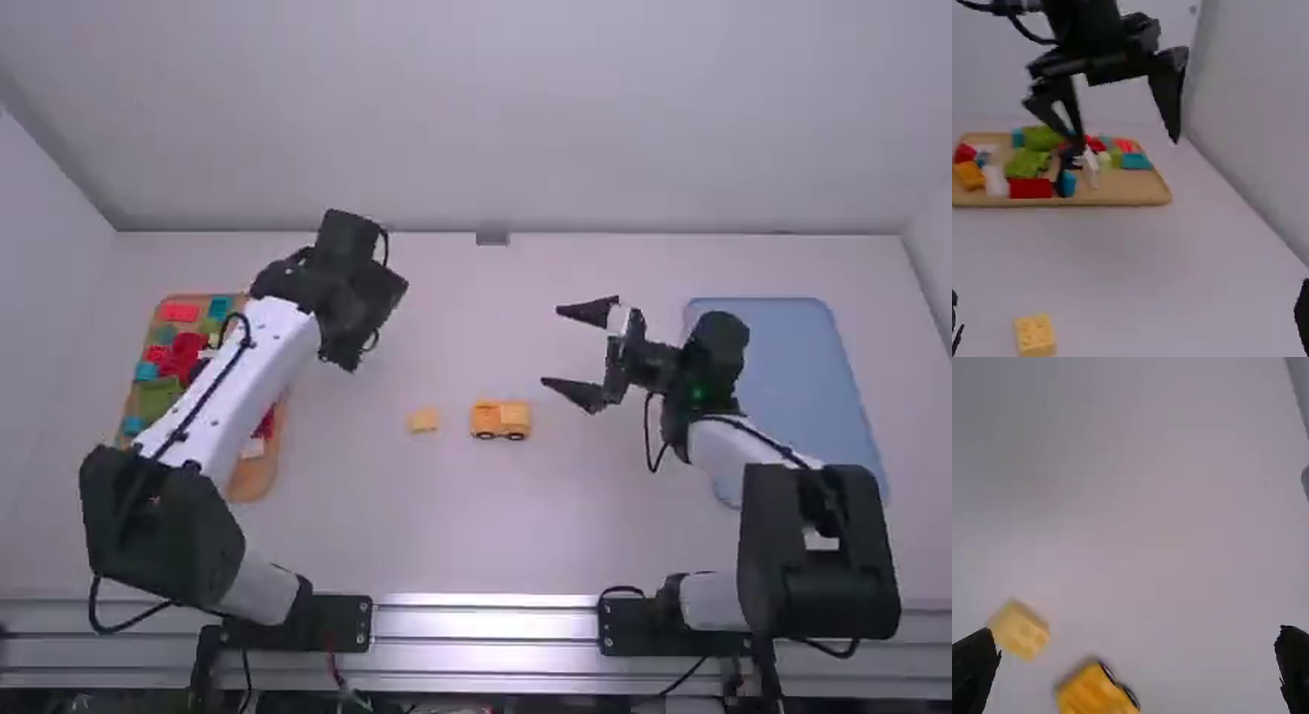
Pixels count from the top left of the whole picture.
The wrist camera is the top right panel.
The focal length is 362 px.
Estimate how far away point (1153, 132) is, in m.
0.940
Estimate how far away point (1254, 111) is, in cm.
70.7
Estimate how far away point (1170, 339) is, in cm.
38.4
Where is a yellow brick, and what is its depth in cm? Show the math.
Location: (1035, 338)
Opposite edges: (1016, 342), (1054, 334)
Size in pixels = sqrt((1054 - 1016)^2 + (342 - 334)^2) = 39 px
Actual size: about 3.5 cm
Distance from the camera = focal length * actual size / size in pixels = 362 * 3.5 / 39 = 32.5 cm
